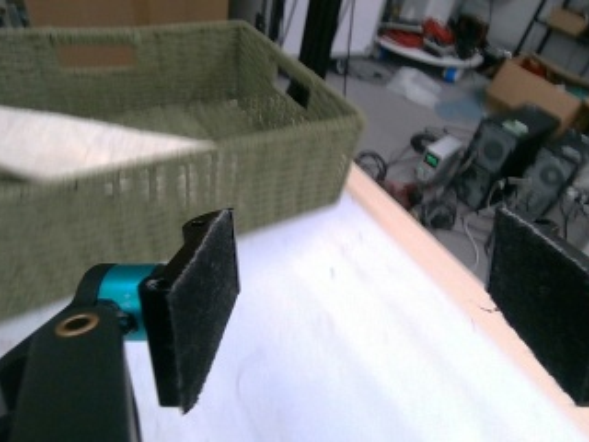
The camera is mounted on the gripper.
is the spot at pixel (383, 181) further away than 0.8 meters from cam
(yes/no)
Yes.
